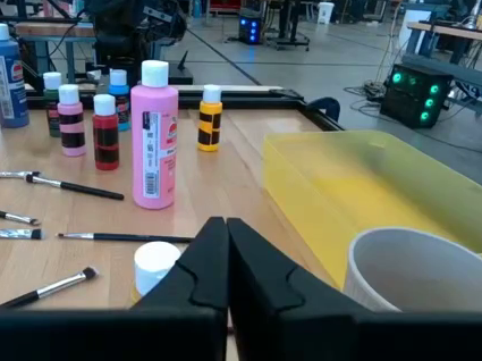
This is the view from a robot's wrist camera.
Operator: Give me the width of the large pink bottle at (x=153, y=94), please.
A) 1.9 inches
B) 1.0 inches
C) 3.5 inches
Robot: A
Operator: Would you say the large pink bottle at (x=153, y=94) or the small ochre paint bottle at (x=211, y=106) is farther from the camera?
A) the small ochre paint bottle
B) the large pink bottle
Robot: A
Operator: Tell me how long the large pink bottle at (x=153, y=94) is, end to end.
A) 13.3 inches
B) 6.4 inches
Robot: B
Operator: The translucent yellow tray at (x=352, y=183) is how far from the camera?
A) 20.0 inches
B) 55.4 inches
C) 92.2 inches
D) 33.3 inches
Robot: A
